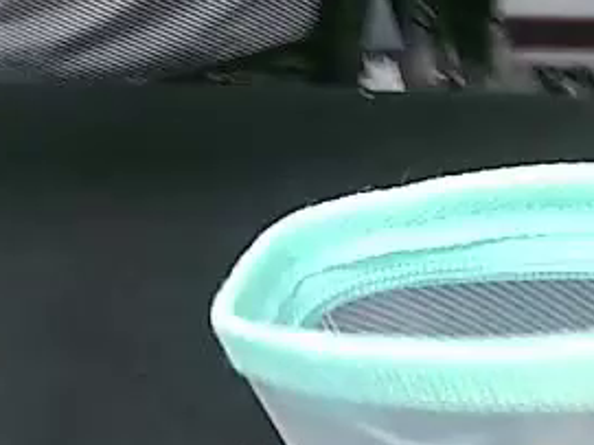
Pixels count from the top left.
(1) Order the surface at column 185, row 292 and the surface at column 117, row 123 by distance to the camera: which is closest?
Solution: the surface at column 185, row 292
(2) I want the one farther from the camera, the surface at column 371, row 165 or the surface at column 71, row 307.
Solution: the surface at column 371, row 165
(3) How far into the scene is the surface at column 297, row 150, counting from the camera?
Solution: 471 mm
